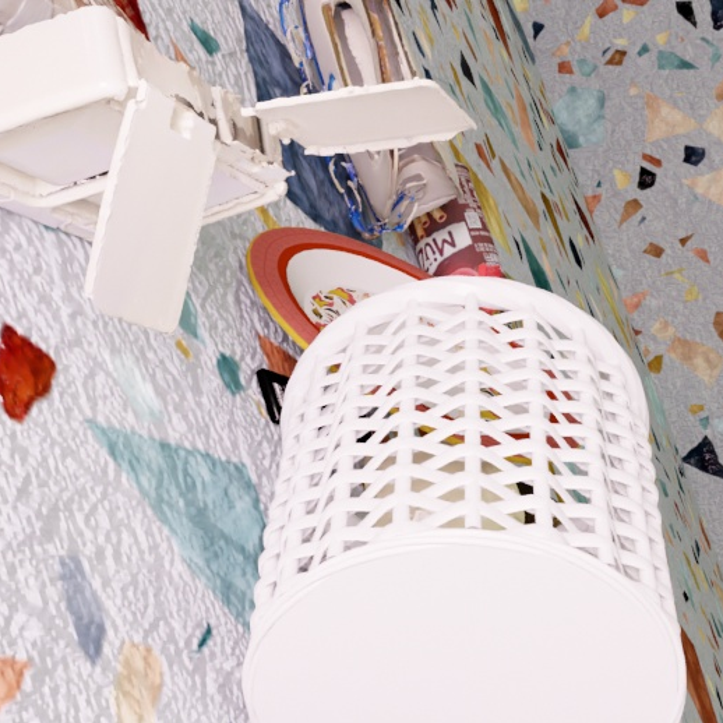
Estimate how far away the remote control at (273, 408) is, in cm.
74.5
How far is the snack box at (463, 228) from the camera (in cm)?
110.6
